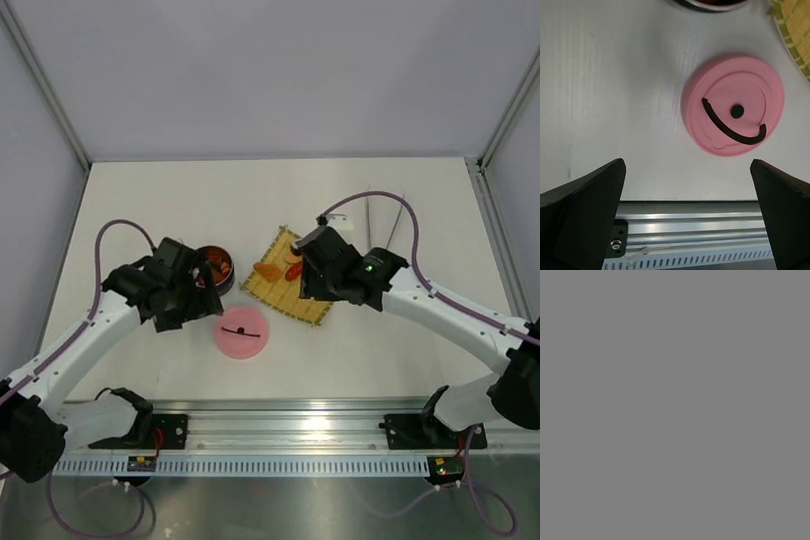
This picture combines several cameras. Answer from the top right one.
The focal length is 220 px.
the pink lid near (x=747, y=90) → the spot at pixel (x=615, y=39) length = 14.7 cm.
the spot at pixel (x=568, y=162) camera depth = 26.1 cm.
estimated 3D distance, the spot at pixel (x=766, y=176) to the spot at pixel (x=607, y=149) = 19.4 cm.
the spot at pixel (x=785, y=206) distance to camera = 9.5 cm.
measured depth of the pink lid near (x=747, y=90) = 24.1 cm.
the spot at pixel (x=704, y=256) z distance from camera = 38.7 cm.
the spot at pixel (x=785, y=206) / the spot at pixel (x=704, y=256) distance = 34.7 cm.
